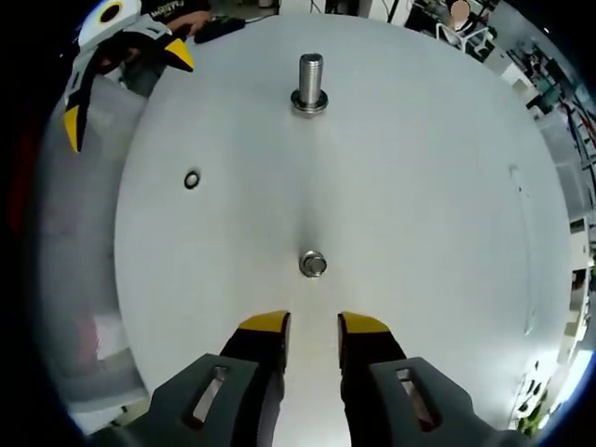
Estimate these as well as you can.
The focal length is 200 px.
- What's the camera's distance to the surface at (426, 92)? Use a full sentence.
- The camera sees the surface at (426, 92) at a depth of 19.1 cm.
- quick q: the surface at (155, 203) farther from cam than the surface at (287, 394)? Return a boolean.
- True
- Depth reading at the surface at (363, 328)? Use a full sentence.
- Looking through the camera, the surface at (363, 328) is about 8.1 cm away.
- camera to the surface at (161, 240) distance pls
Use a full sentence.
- From the viewpoint of this photo, the surface at (161, 240) is 14.8 cm away.
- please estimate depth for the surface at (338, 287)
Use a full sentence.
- The surface at (338, 287) appears at a camera distance of 14.4 cm.
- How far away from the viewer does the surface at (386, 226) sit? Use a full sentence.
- In camera coordinates, the surface at (386, 226) has a depth of 15.3 cm.
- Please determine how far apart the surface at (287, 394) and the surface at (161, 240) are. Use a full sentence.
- The straight-line distance between the surface at (287, 394) and the surface at (161, 240) is 17.9 cm.
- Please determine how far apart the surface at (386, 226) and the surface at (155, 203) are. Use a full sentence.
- Taking depth into account, the surface at (386, 226) and the surface at (155, 203) are 21.7 cm apart.
